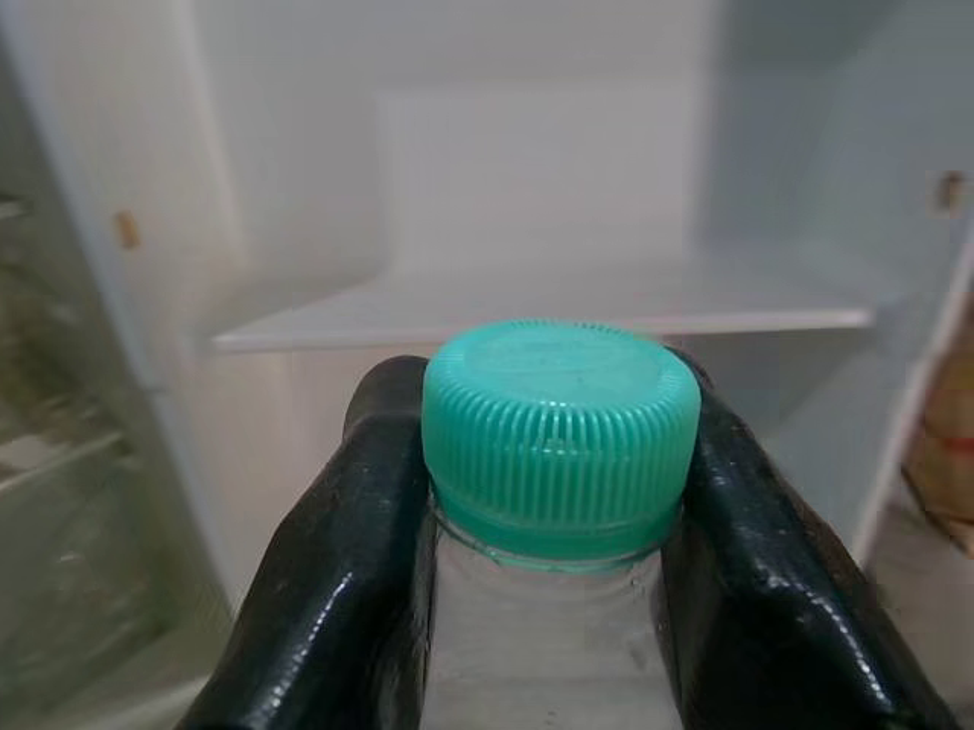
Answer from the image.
**Please work out how wide the teal cap is. No need to be exact.**
around 3cm

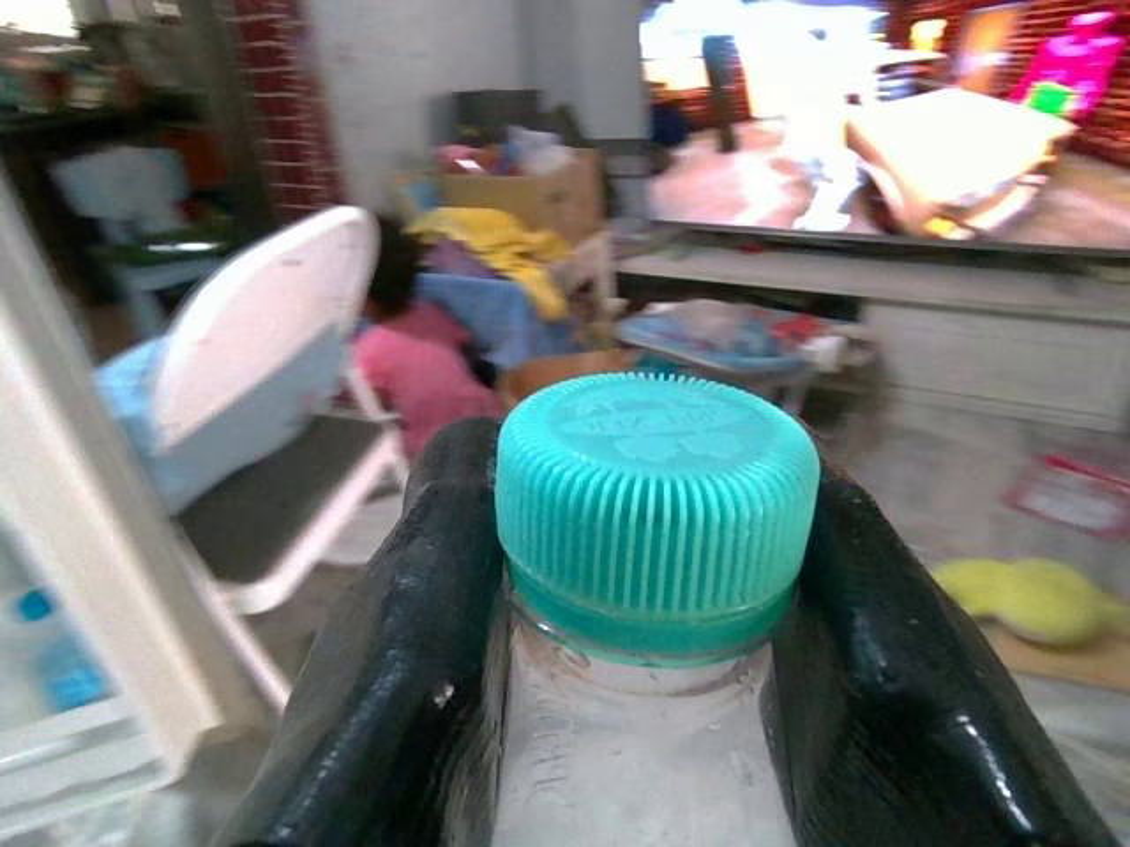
**Please work out how wide the ribbed teal cap is. No need to be exact.**
around 3cm

